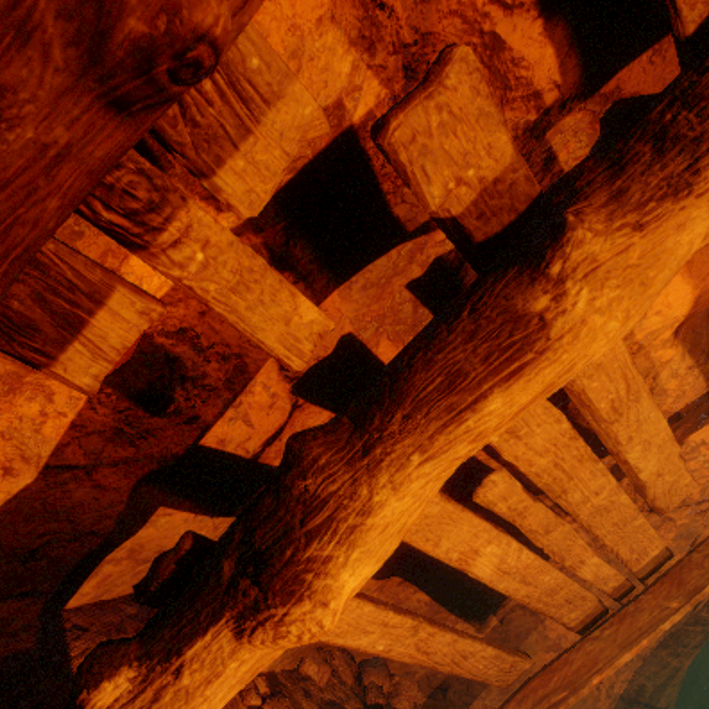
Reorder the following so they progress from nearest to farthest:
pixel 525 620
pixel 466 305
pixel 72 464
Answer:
pixel 466 305 → pixel 72 464 → pixel 525 620

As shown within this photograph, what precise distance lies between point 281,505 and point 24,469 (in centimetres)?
90

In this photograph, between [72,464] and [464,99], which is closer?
[464,99]

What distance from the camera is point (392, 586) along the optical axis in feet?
12.2

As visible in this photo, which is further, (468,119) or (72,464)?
(72,464)

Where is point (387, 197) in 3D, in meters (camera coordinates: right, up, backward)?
(0.10, 0.47, -1.82)

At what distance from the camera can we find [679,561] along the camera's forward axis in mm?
3243

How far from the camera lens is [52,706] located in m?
1.88

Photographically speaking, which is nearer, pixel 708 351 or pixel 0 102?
pixel 0 102

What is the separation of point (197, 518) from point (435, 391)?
149 centimetres

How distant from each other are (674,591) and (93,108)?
3.60 metres

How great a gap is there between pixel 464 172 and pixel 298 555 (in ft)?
3.20

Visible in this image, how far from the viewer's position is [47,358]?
43.2 inches

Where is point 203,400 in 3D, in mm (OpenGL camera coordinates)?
(-544, -170, -2016)

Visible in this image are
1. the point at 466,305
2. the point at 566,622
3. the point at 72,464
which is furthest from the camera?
the point at 566,622

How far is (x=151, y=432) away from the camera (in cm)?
195

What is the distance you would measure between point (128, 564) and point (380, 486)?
1.50 metres

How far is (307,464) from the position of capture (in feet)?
4.53

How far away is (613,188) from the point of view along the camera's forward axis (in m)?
1.34

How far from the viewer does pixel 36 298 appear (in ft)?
3.40

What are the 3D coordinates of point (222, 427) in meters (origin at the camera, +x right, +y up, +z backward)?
(-0.50, -0.28, -2.14)

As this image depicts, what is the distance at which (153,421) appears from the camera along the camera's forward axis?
6.35 ft

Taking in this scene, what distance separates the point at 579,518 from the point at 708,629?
12.6 ft
